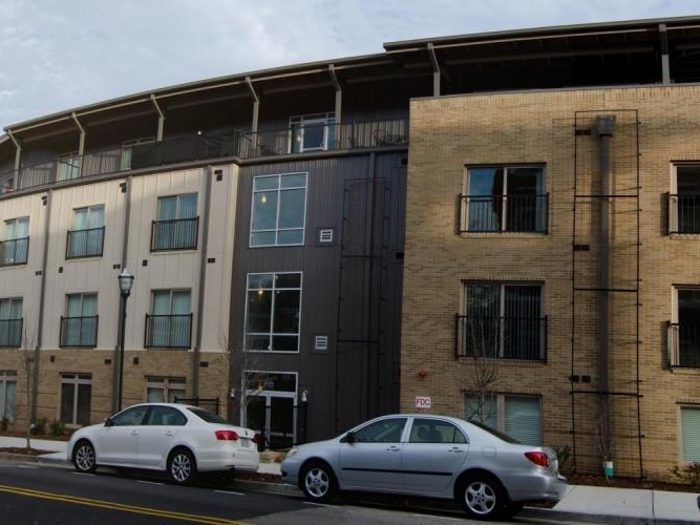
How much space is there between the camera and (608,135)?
18.3 meters

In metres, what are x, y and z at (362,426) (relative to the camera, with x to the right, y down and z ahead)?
(0.19, 2.55, 12.87)

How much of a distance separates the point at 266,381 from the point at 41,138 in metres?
14.7

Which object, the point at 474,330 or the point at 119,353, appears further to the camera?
the point at 119,353

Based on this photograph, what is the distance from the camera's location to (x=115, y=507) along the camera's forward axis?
11268 mm

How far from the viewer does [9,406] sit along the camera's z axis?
28.3 meters

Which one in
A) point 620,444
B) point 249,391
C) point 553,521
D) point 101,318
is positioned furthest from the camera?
point 101,318

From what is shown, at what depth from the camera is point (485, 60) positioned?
2110cm

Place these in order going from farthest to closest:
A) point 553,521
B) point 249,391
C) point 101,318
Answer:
point 101,318
point 249,391
point 553,521

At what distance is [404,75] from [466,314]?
7.58m

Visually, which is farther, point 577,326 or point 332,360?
point 332,360

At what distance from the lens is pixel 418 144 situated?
1993 centimetres

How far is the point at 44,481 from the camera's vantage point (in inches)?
558

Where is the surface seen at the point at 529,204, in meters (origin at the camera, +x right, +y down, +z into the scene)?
(4.11, -1.33, 19.08)

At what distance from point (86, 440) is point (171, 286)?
29.0 ft

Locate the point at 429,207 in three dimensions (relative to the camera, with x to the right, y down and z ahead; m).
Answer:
(1.88, -1.30, 19.59)

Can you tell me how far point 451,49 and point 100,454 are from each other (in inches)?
501

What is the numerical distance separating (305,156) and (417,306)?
625cm

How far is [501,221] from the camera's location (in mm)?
19197

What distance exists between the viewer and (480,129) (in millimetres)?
19454

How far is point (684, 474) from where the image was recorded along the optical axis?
16792mm

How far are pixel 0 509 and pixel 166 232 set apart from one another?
1491 centimetres

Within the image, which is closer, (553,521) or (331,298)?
(553,521)
